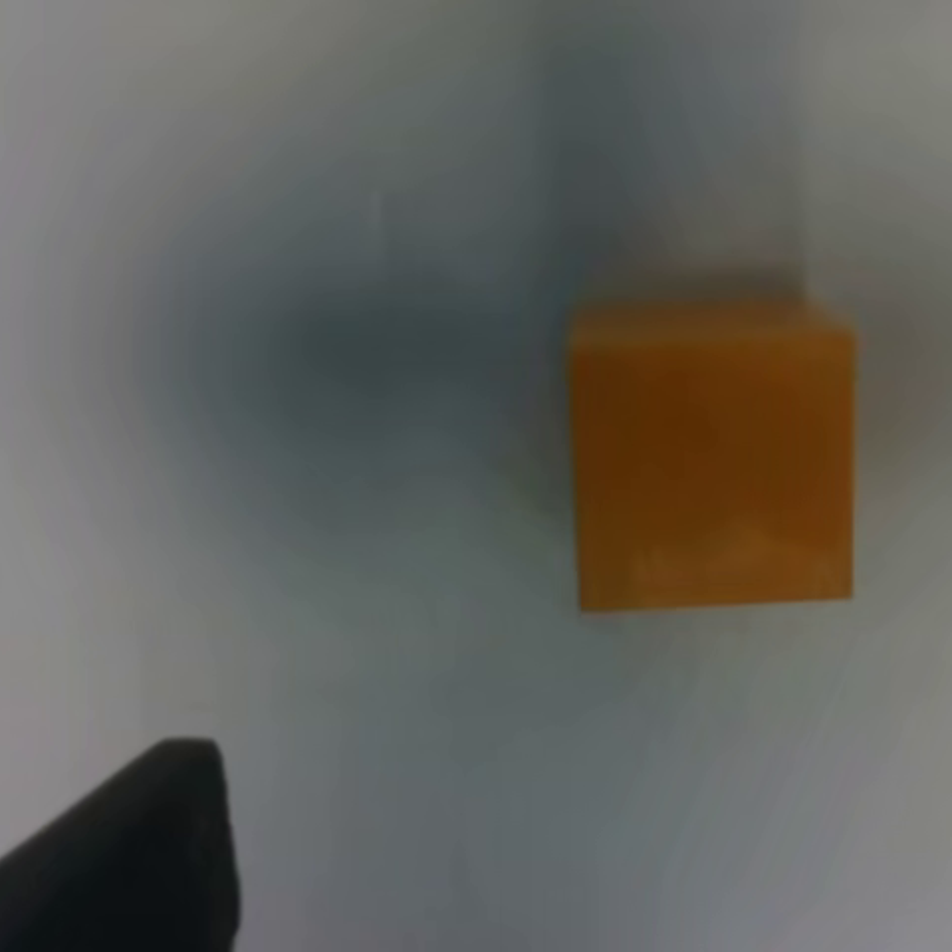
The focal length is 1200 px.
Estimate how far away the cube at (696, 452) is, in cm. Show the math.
Actual span: about 4.3 cm
Edges: (572, 459), (856, 445)
Apparent span = sqrt((856 - 572)^2 + (459 - 445)^2) = 284 px
Depth = focal length * actual span / apparent span = 1200 * 4.3 / 284 = 18.2 cm
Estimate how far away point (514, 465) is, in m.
0.23
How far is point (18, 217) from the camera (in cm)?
21.6
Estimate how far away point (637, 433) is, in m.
0.18
